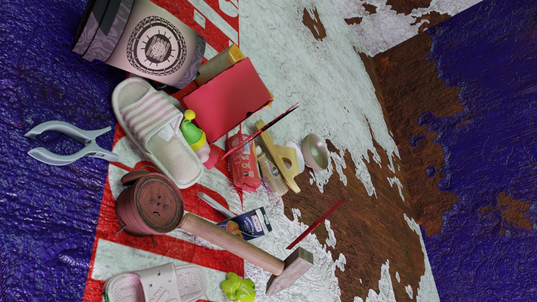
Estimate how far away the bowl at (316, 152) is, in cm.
149.3
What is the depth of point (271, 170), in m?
1.134
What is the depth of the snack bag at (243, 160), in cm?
106.4
